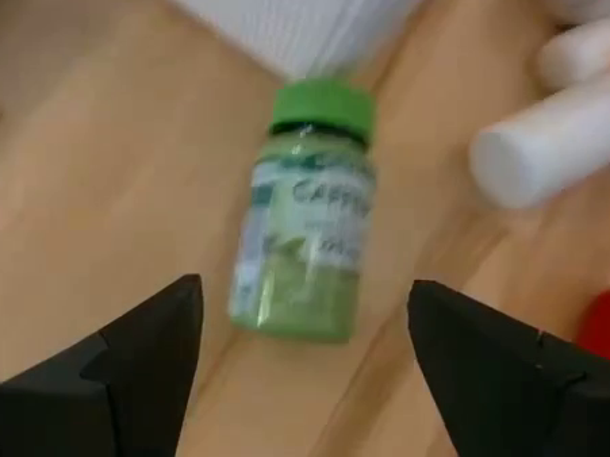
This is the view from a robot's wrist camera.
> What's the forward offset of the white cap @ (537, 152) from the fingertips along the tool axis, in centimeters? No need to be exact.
About 10 centimeters.
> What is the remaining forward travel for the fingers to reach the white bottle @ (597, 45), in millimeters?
About 136 millimeters.
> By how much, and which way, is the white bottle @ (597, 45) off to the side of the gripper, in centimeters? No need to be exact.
Right: 15 centimeters.
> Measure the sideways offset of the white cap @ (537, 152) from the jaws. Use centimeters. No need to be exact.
Right: 11 centimeters.
